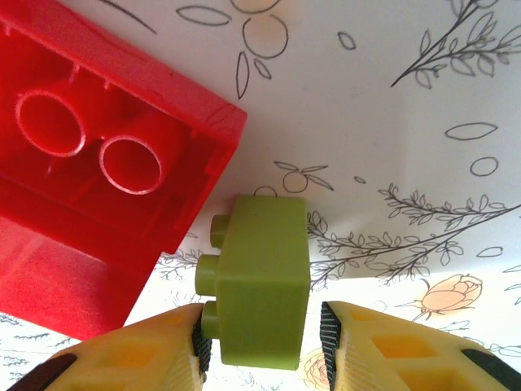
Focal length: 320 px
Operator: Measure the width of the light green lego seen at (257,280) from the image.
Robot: 2.5 cm.
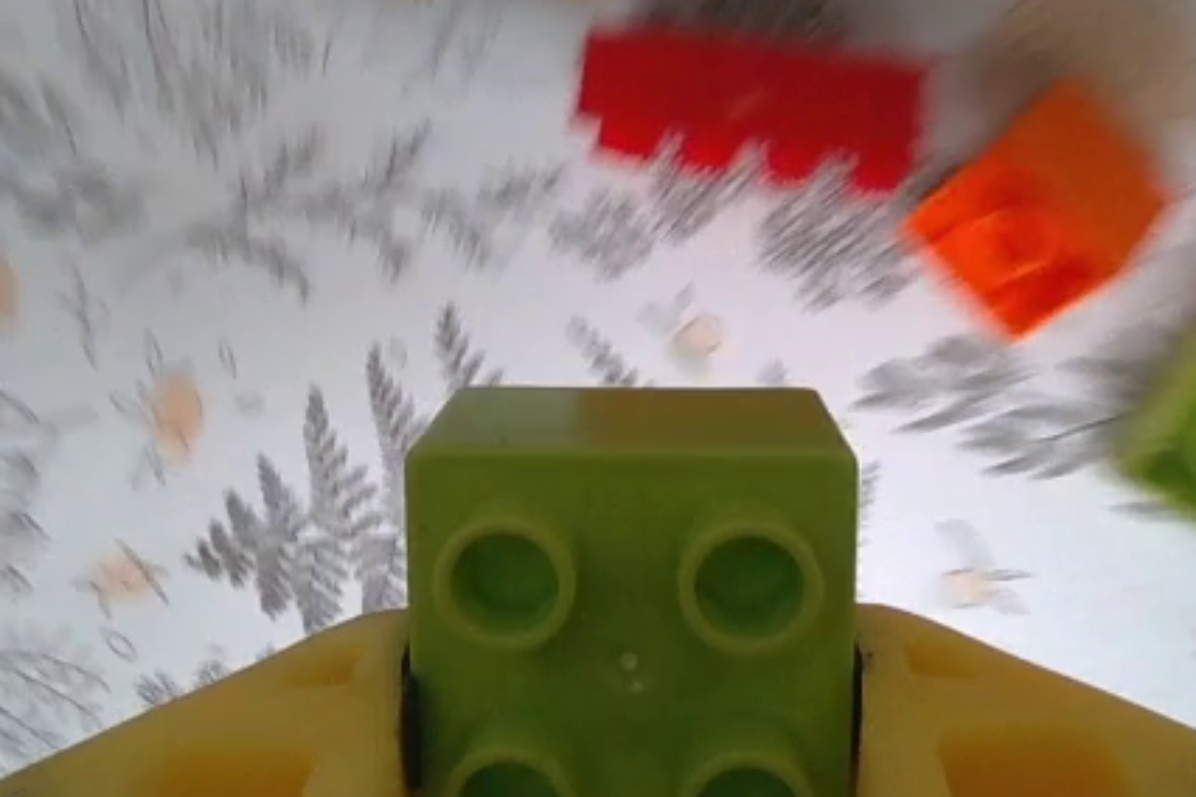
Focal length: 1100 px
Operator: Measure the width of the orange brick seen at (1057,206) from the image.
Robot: 4.0 cm.
